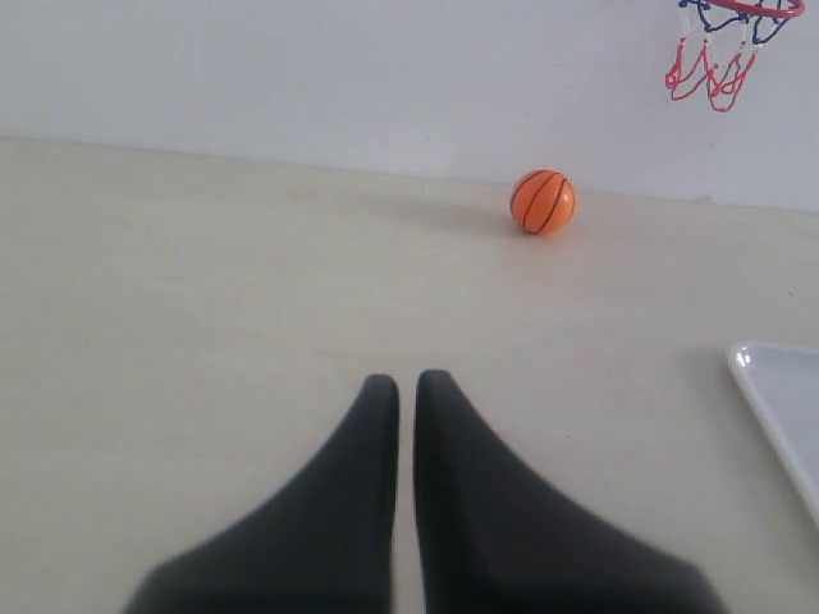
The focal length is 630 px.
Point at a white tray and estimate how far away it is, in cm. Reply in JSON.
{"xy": [777, 376], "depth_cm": 44.7}
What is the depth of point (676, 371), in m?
0.448
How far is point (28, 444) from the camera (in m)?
0.342
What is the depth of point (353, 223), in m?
0.595
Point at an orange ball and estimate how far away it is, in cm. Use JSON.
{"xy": [541, 205], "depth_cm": 58.0}
